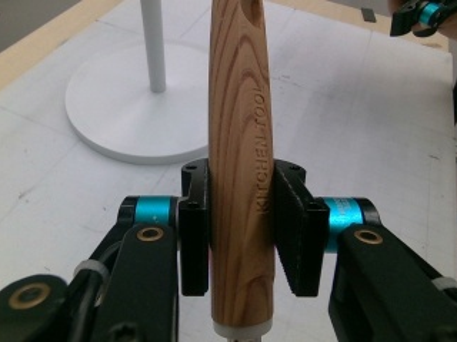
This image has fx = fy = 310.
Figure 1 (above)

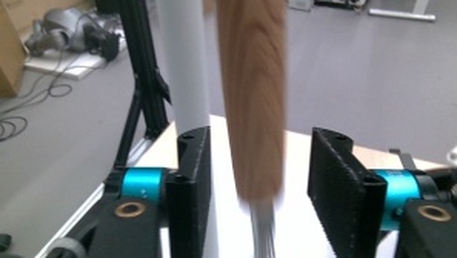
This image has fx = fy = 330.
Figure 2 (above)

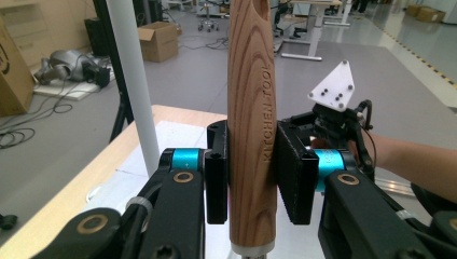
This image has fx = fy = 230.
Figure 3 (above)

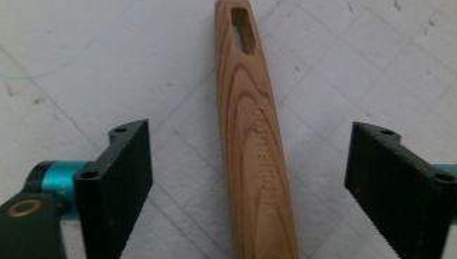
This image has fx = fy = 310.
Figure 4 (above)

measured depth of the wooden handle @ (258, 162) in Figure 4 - 10.3 centimetres
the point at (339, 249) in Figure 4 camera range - 11.5 centimetres
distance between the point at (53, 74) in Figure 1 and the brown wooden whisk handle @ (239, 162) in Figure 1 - 37.9 centimetres
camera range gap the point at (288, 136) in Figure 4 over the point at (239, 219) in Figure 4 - 2.3 centimetres
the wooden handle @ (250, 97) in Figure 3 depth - 8.0 centimetres
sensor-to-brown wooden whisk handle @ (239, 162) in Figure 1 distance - 9.3 centimetres
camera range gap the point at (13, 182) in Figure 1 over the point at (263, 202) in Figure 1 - 18.3 centimetres
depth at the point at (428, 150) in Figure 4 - 12.3 centimetres
